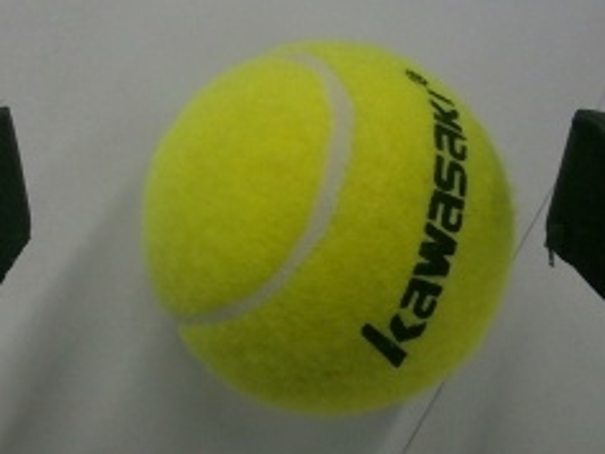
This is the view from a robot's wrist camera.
<question>I'd like to know the width of the tennis ball at column 330, row 202.</question>
<answer>2.2 inches</answer>
<question>What's the distance to the tennis ball at column 330, row 202 from the camera position?</question>
<answer>2.9 inches</answer>
